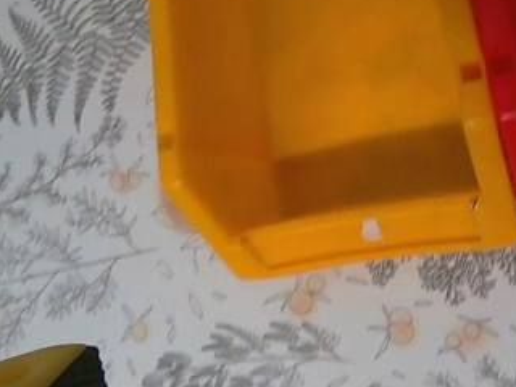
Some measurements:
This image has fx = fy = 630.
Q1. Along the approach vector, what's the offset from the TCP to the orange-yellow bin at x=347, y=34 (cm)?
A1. Approx. 21.7 centimetres

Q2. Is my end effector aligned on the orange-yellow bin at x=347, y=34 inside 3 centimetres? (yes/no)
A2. Yes

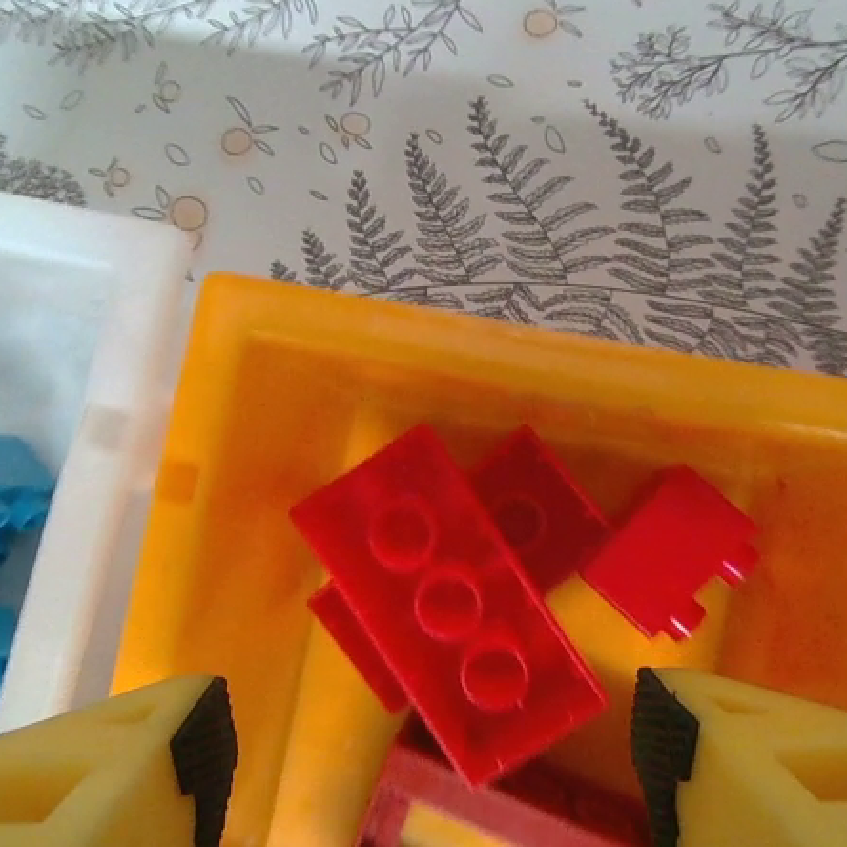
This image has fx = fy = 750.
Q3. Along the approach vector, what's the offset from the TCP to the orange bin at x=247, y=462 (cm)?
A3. Approx. 4.3 centimetres

